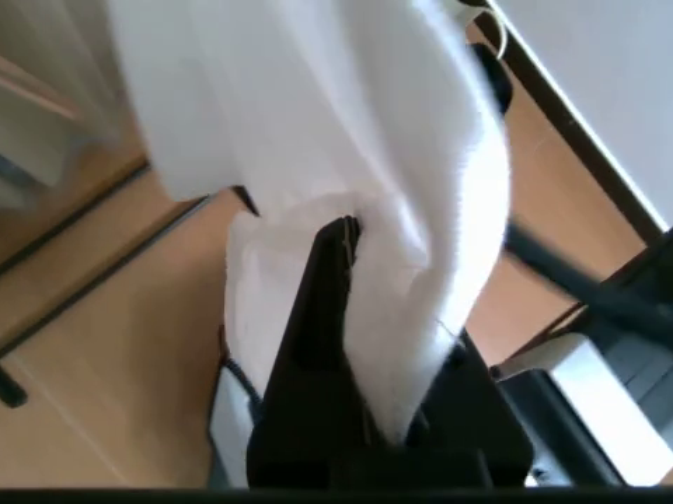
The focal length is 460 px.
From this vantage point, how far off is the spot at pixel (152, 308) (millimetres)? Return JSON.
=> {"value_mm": 1167}
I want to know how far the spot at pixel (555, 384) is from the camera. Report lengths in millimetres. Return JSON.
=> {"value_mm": 361}
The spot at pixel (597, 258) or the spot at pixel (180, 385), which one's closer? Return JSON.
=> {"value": "spot at pixel (180, 385)"}
